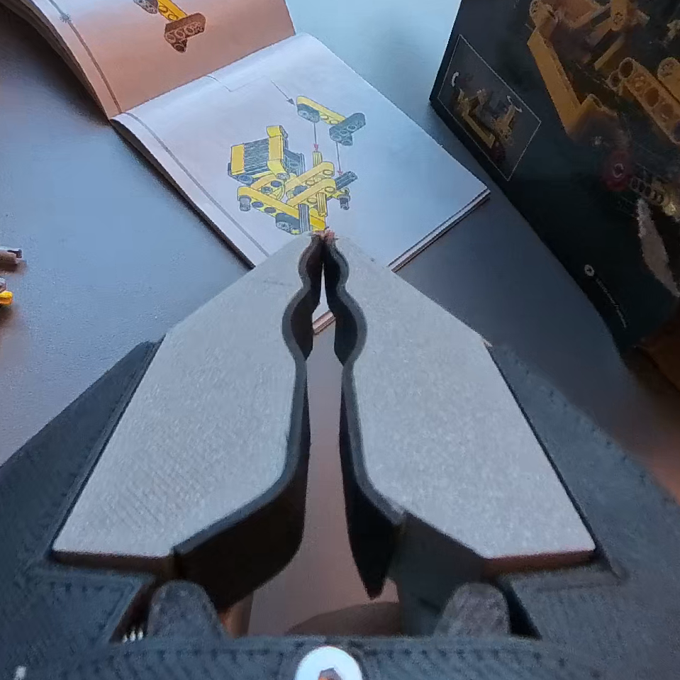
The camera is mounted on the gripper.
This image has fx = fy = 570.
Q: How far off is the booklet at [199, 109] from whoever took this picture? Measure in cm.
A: 22.1
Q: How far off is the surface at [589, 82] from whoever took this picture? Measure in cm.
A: 17.7
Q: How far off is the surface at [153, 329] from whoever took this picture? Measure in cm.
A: 18.2
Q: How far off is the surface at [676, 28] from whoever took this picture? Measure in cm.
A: 14.7
